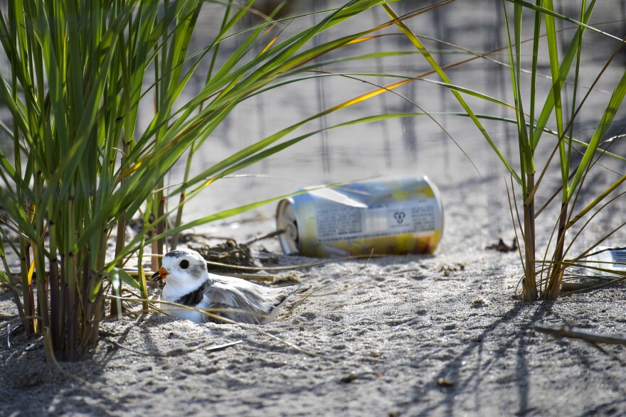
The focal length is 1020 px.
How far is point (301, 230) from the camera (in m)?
0.761
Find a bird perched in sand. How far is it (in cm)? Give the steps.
Location: (216, 291)
Endpoints: (154, 274), (279, 308)
Apparent size = √((279 − 154)² + (308 − 274)²) = 130 px
True size ≈ 7.8 cm
Depth = focal length × true size / apparent size = 1020 × 7.8 / 130 = 61.2 cm
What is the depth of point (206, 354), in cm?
50.9
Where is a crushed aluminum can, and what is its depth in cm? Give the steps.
Location: (363, 219)
Endpoints: (277, 225), (442, 212)
Apparent size = √((442 − 277)² + (225 − 212)²) = 166 px
True size ≈ 12.3 cm
Depth = focal length × true size / apparent size = 1020 × 12.3 / 166 = 75.6 cm
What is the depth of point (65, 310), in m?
0.499
